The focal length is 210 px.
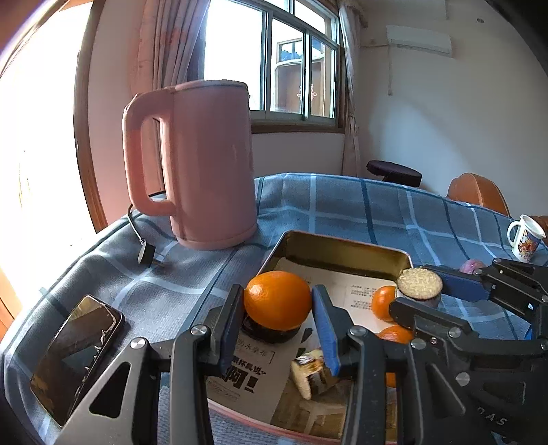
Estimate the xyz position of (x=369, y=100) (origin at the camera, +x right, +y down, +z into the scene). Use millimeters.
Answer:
(1140, -1654, 2003)

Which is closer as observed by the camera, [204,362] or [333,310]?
[204,362]

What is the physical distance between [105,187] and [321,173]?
1.869 m

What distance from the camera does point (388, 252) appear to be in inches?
8.34

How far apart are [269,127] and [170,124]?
3.995 ft

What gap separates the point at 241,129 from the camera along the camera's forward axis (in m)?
0.252

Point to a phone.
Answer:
(79, 356)

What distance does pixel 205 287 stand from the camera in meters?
0.215

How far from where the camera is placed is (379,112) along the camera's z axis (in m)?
2.004

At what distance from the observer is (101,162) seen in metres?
0.601

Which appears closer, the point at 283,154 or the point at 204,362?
the point at 204,362

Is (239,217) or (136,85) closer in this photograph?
(239,217)

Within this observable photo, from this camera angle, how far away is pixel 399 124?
1.914m

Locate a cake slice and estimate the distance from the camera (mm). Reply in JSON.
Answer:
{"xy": [308, 371], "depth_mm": 115}

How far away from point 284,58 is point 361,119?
1.384 meters

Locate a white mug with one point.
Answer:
[526, 238]

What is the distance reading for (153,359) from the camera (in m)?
0.061

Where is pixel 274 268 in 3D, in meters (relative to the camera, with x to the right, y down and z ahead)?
(-0.001, 0.037, 0.239)

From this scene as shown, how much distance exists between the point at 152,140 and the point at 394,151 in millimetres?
2493

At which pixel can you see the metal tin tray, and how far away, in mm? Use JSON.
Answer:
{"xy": [343, 252], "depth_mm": 234}

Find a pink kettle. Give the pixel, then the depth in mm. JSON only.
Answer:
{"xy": [206, 164], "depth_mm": 239}

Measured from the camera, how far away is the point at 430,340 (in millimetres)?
78

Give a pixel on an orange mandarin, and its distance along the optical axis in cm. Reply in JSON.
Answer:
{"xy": [277, 300], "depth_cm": 10.6}
